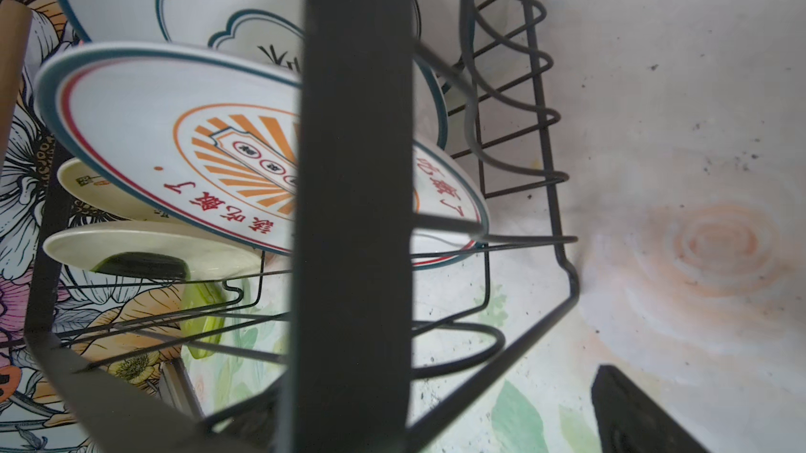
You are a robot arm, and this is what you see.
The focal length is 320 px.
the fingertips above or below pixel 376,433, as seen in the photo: Above.
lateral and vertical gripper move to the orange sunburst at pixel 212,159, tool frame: 0.105 meters to the left; 0.038 meters up.
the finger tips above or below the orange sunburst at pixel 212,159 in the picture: Below.
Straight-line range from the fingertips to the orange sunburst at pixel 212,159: 0.136 meters.
